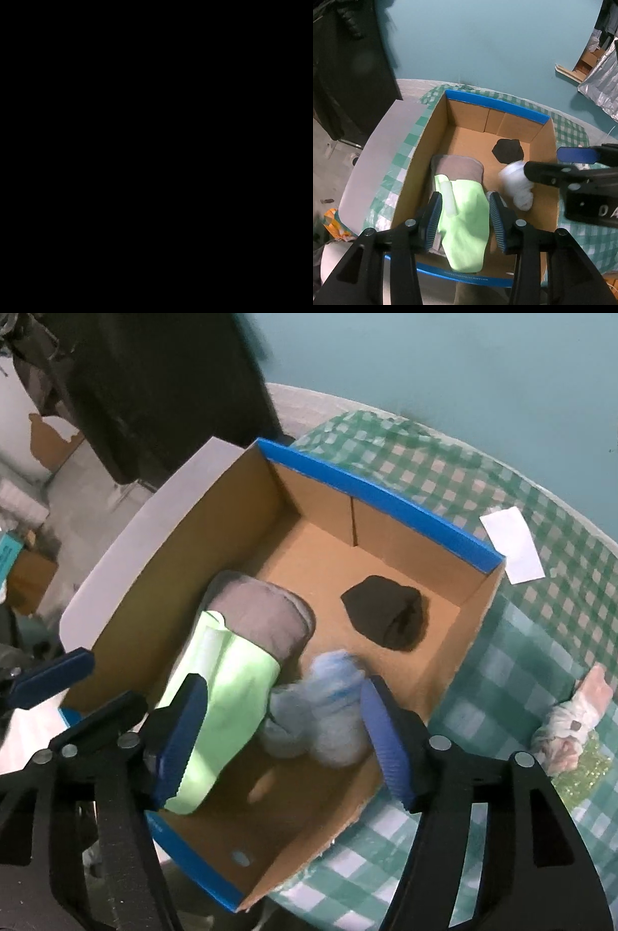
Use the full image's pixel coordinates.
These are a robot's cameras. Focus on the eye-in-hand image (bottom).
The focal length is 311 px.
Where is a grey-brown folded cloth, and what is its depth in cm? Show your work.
Position in the image: (260, 614)
Endpoints: (214, 578), (307, 642)
Size in the image = √((307 − 214)² + (642 − 578)²) = 113 px
Actual size ≈ 11.3 cm
Depth = focal length × actual size ÷ size in the image = 311 × 11.3 ÷ 113 = 31.1 cm
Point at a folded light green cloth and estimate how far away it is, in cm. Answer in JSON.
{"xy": [220, 695], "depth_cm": 25.0}
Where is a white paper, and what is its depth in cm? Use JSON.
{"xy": [511, 545], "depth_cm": 56.5}
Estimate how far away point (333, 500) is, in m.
0.259
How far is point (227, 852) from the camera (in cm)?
19.5
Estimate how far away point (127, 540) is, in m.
0.399
